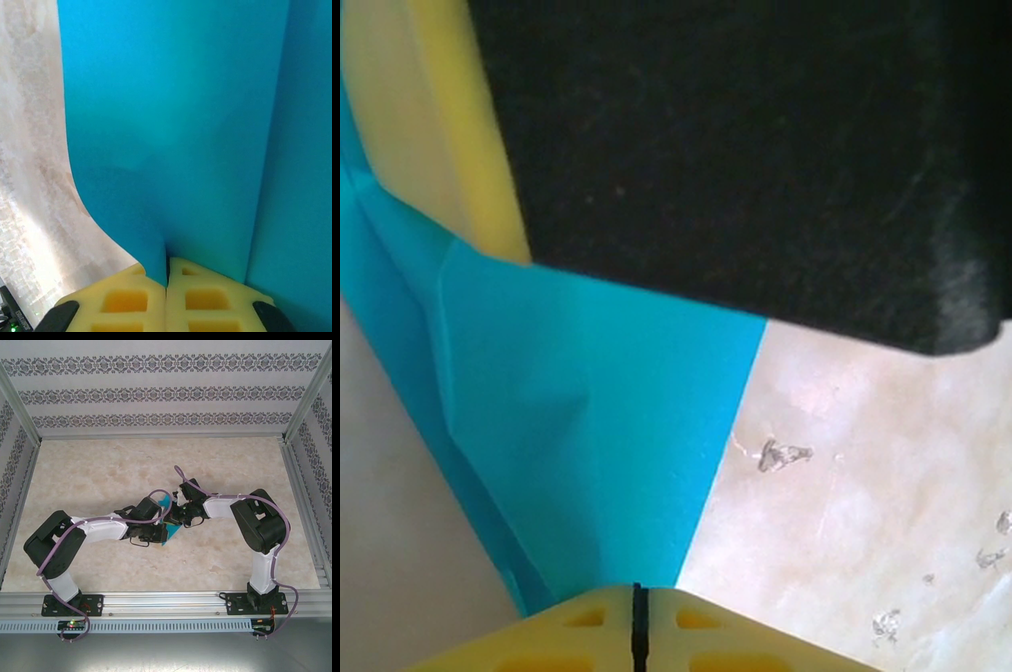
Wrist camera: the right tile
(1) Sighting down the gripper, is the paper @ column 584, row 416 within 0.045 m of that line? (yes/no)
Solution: Yes
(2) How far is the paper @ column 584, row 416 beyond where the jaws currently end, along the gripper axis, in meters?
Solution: 0.015 m
